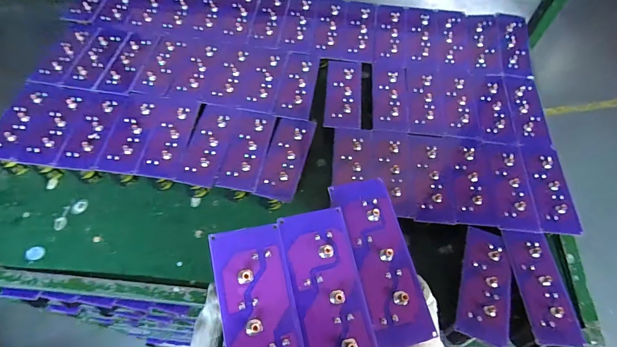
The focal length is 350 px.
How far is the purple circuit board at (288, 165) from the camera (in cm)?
49.6
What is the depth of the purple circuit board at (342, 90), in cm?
55.6
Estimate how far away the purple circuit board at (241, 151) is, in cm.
49.8
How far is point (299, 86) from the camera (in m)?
0.559
